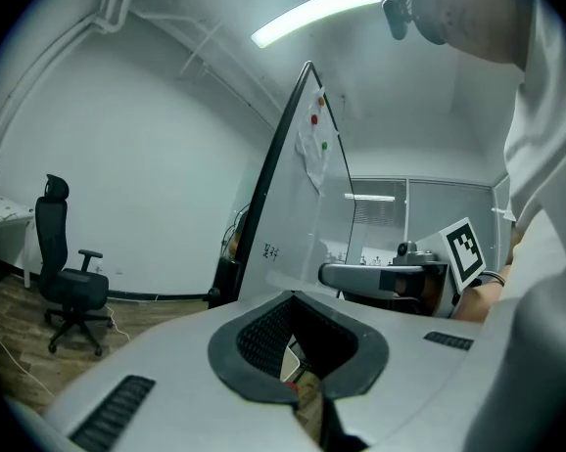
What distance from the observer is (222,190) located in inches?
84.73

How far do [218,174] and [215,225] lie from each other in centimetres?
76.8

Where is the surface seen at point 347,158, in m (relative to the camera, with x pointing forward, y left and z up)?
(2.104, -1.019, 1.071)

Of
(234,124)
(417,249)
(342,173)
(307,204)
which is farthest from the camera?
(234,124)

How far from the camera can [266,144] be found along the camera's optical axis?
268.8cm

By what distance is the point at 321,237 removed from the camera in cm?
53.2

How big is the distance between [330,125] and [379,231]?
1.655 meters

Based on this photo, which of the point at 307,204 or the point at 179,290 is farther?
the point at 179,290

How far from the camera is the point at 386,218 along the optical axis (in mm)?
1644

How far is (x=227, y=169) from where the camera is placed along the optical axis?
215.8 cm

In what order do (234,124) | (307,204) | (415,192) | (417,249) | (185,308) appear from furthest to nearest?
(234,124) → (185,308) → (415,192) → (307,204) → (417,249)

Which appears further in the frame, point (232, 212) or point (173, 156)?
point (232, 212)

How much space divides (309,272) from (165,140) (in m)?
2.149

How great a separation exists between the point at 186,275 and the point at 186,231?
64.1 cm

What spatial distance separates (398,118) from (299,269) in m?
2.940

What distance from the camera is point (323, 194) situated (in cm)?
48.8

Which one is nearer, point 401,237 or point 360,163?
point 401,237

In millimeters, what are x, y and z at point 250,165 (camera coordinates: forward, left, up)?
(2472, 587, 1061)

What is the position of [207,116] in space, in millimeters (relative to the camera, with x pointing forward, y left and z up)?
(1717, 1121, 1567)

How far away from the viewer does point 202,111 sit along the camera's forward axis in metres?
1.637

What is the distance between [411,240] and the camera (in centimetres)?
139.2

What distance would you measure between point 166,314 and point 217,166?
7.030ft

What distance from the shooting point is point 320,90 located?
36.1 cm
